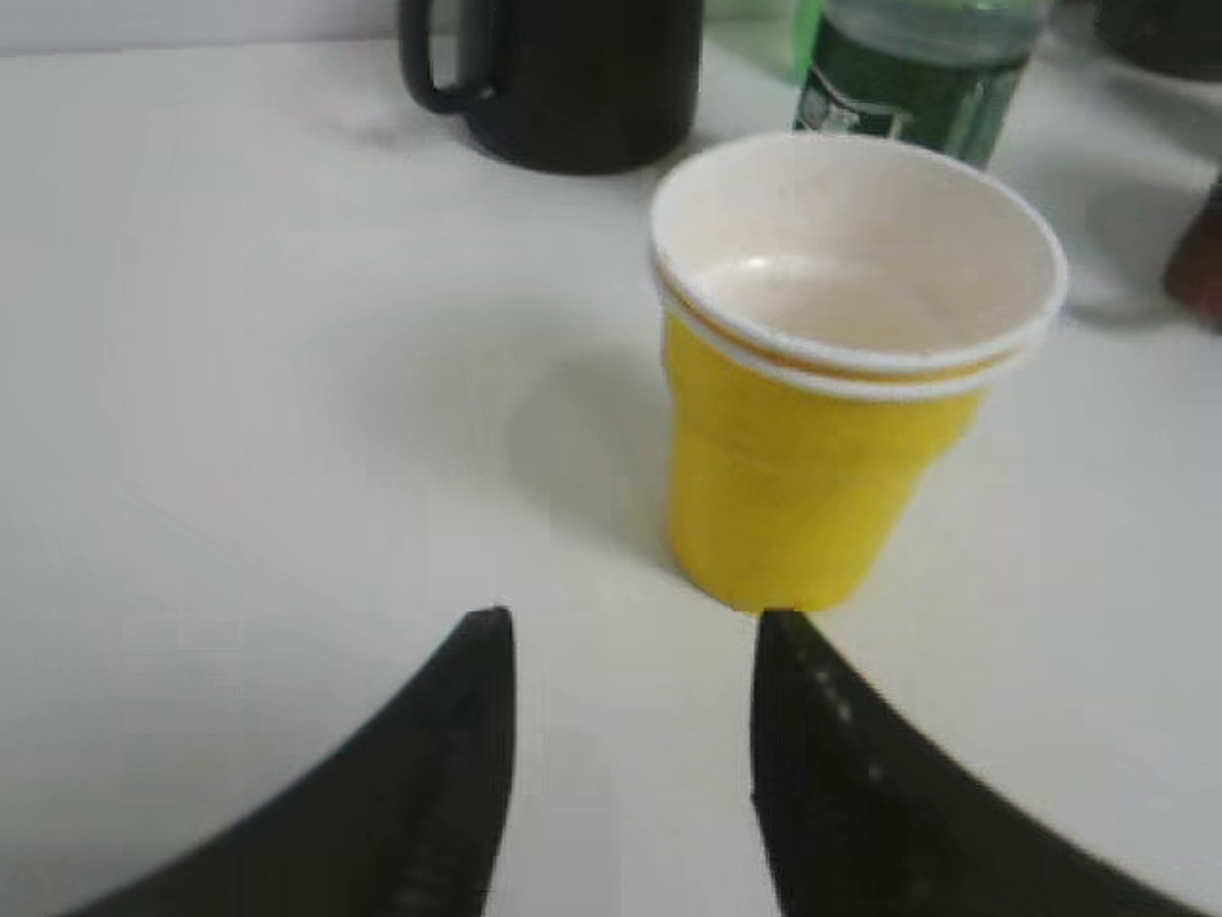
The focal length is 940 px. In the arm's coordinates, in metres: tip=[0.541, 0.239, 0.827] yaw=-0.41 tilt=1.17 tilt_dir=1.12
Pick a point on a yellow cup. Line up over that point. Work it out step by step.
Yellow cup: at (808, 438)
Going straight down, the gripper lands at: (594, 879)
Offset right in the image ≈ 0.030 m
Offset up in the image ≈ 0.049 m
Image right, in the arm's axes = (cos(yaw), sin(yaw)) = (cos(-0.41), sin(-0.41)) = (0.917, -0.399)
Image up, in the arm's axes = (-sin(yaw), cos(yaw)) = (0.399, 0.917)
Move = offset right × image right + offset up × image up = 0.030 × (0.917, -0.399) + 0.049 × (0.399, 0.917) = (0.047, 0.033) m
Goal = tip + move = (0.541, 0.239) + (0.047, 0.033) = (0.588, 0.272) m
Length of the move = √(0.047² + 0.033²) = 0.057 m
Lined up before moving (within 0.02 m)? 0.057 ≥ 0.02, so no
